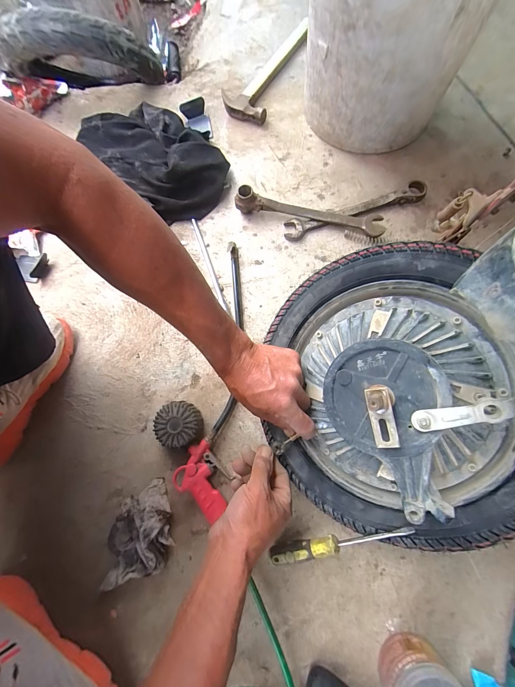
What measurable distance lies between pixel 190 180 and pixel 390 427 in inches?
21.00

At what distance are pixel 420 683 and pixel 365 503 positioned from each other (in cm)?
19.5

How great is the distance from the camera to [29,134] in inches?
7.63

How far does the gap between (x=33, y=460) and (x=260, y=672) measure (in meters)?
0.469

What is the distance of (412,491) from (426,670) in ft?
0.768

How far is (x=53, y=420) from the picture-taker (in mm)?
513

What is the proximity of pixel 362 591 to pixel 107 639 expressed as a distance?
14.34 inches

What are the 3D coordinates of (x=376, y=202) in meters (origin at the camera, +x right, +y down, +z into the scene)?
(0.228, -0.269, 0.548)

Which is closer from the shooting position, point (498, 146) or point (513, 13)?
point (498, 146)

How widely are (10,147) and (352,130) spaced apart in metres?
0.587

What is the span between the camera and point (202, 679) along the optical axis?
229mm

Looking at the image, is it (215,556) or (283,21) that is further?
(283,21)

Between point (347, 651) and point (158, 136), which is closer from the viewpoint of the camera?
point (347, 651)

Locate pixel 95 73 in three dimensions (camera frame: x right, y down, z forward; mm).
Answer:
(-482, -803, 857)

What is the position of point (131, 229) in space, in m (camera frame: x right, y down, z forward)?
(-0.107, -0.096, 0.243)

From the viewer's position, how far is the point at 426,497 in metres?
0.282

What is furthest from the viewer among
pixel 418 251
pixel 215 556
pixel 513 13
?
pixel 513 13

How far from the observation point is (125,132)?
59.6 centimetres

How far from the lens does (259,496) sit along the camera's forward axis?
1.046 feet

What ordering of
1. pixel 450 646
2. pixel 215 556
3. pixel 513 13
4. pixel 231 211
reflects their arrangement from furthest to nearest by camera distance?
1. pixel 513 13
2. pixel 231 211
3. pixel 450 646
4. pixel 215 556

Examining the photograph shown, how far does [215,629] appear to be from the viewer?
0.251 meters

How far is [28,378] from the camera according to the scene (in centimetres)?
47.1

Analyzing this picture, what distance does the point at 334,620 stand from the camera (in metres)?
0.391
